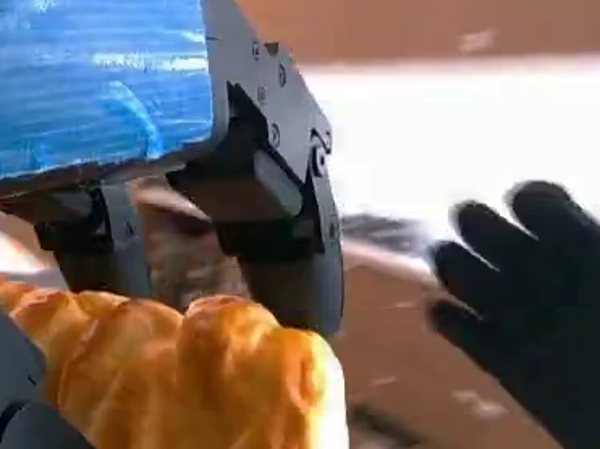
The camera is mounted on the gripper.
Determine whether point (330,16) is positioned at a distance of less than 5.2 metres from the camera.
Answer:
yes
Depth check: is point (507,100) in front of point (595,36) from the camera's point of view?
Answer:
no
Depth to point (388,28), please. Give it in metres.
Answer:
2.35
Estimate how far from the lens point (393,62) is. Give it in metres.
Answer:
2.33
